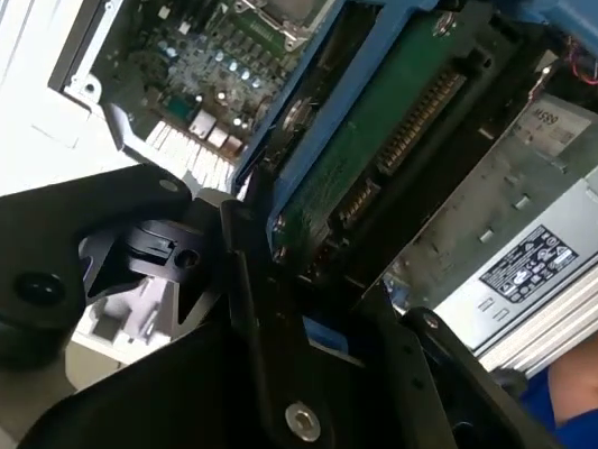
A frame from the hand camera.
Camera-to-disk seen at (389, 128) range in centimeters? 10.2
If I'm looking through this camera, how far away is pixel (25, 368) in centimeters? 6.4
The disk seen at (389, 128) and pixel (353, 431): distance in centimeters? 6.4
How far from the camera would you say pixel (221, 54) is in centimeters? 40.8
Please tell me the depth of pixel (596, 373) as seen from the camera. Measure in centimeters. 85.6
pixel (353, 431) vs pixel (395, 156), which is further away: pixel (395, 156)
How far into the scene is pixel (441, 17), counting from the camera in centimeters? 10.1
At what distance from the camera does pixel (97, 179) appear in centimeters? 9.7
